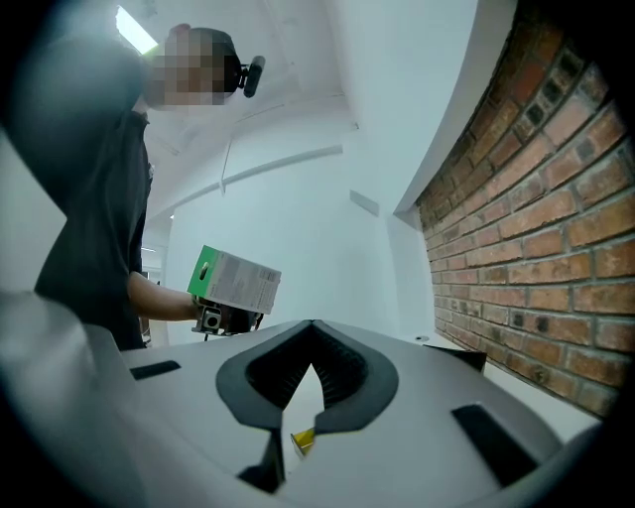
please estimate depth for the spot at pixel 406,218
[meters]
0.797 meters

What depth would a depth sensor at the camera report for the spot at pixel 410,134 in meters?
0.407 meters

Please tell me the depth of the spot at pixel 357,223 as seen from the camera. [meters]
1.022 meters

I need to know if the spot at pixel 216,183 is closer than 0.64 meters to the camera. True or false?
False

